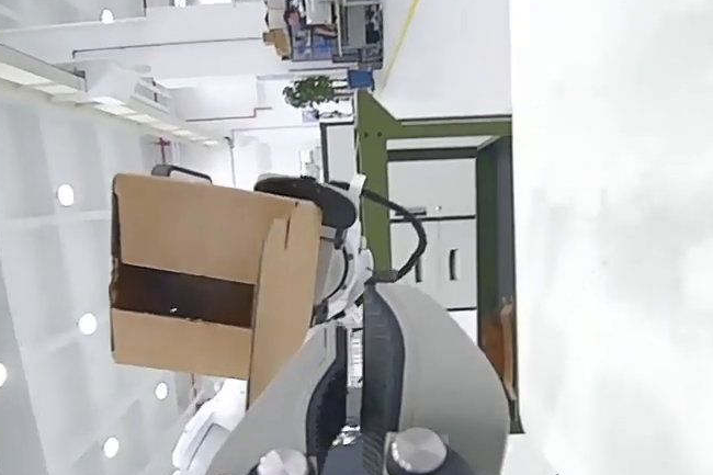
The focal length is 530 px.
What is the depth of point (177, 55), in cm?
464.9
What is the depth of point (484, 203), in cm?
129.6
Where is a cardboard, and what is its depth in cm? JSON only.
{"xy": [211, 267], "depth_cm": 22.1}
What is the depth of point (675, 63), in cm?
32.4
